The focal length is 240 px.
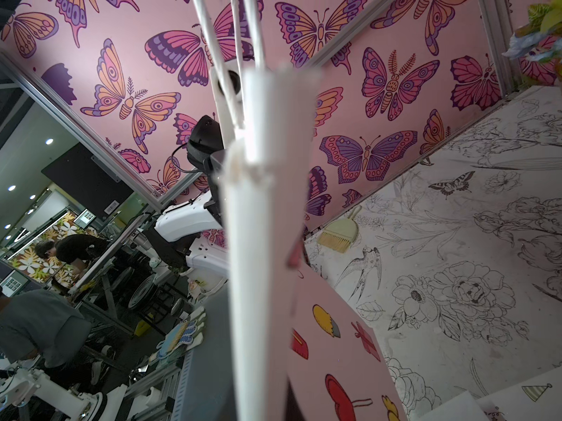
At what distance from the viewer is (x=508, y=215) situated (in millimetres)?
488

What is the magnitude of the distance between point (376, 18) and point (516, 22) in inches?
12.96

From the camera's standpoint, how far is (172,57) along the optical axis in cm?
59.2

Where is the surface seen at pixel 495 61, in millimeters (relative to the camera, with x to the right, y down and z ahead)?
(576, -377, 696)

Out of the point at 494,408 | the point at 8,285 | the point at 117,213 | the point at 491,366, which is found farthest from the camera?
the point at 8,285

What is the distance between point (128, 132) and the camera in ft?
2.149

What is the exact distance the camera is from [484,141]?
0.634 m

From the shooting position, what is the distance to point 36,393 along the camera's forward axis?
664 millimetres

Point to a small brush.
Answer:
(339, 233)

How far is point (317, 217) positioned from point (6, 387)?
1.054 m

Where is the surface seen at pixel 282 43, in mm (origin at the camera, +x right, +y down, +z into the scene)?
(2, -405, 613)

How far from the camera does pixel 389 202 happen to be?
692mm

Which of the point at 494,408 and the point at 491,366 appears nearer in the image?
the point at 494,408

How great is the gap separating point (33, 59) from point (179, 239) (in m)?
0.599

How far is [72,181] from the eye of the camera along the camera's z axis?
71.4 centimetres

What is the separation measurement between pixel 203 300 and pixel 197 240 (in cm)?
51.4

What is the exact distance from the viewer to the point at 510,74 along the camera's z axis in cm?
70.1

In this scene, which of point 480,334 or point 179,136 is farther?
point 179,136
